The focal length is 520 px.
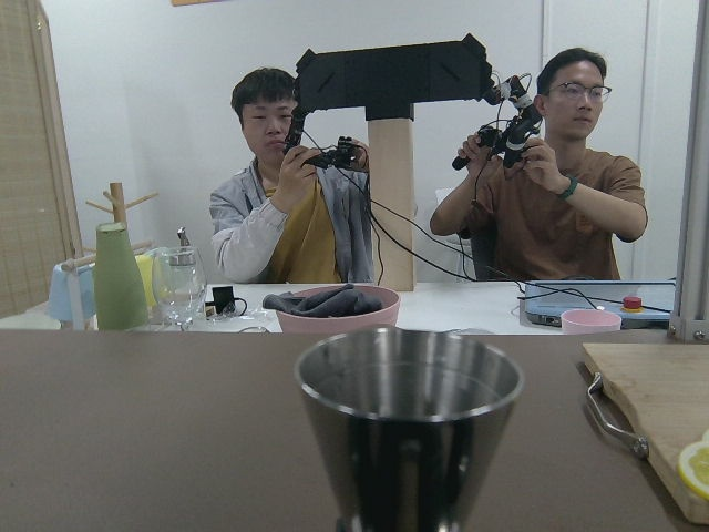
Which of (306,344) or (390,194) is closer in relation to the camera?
(306,344)

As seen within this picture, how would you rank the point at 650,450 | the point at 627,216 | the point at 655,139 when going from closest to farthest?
the point at 650,450 → the point at 627,216 → the point at 655,139

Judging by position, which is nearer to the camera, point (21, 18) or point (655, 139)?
point (21, 18)

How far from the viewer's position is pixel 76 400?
478 millimetres

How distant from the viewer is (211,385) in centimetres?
49.6

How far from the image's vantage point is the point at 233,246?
1320 mm

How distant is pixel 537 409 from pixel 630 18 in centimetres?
228.5

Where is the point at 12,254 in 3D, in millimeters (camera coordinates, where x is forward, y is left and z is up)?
(1693, 1129, 48)

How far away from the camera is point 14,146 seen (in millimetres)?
1686

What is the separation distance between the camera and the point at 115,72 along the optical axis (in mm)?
2520

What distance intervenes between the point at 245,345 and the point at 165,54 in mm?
2304

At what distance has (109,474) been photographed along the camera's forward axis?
0.357 metres

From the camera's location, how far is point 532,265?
1.488 metres

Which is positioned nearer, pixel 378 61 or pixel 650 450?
pixel 650 450

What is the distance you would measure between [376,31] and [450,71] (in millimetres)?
1358

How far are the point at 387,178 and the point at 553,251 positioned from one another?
0.594m

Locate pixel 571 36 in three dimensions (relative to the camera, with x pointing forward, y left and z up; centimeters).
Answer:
(217.6, -91.4, 98.6)

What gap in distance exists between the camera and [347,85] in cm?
113.9

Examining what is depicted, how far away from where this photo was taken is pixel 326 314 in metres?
0.759

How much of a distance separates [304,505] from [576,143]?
136.7 cm

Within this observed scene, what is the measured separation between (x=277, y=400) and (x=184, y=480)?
122 mm

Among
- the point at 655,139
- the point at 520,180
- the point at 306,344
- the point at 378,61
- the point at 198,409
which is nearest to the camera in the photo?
the point at 198,409

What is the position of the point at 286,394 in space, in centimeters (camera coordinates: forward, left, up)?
(46.8, 6.2, -11.3)
